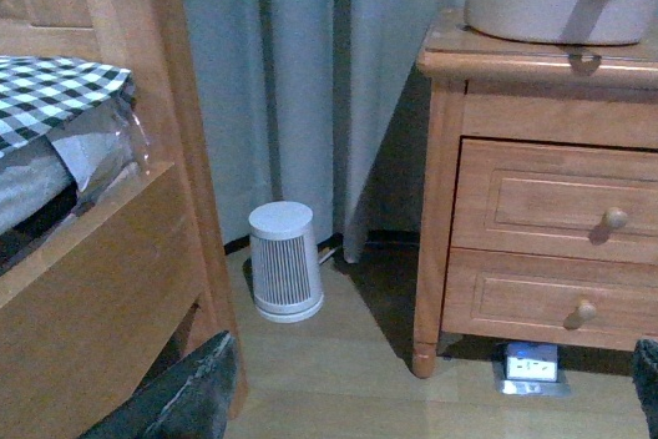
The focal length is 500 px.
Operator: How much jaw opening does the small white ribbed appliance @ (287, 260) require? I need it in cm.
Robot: 11.7 centimetres.
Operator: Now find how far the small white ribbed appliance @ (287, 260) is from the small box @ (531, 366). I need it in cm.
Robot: 44.1 centimetres.
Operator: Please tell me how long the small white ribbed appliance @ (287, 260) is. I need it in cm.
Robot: 22.2 centimetres.
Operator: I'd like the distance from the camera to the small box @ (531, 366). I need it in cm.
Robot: 78.7 centimetres.
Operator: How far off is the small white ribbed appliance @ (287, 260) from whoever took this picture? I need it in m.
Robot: 0.862 metres.
